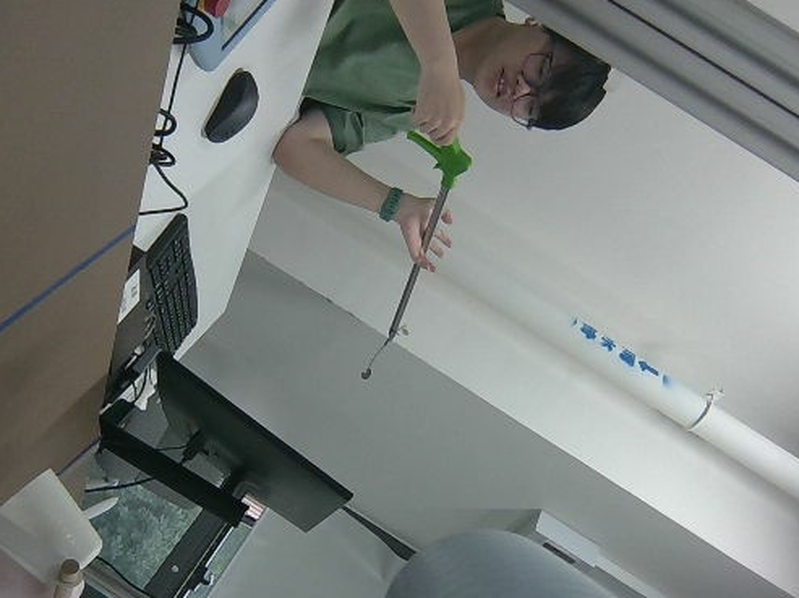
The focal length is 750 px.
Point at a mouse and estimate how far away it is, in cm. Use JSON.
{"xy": [240, 98], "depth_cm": 104.3}
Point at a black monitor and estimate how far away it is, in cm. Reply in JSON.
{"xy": [261, 467], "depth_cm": 111.4}
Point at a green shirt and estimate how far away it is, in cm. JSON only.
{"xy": [362, 78], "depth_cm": 138.4}
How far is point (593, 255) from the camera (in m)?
2.676
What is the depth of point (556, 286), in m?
2.814
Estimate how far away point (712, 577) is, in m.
2.453
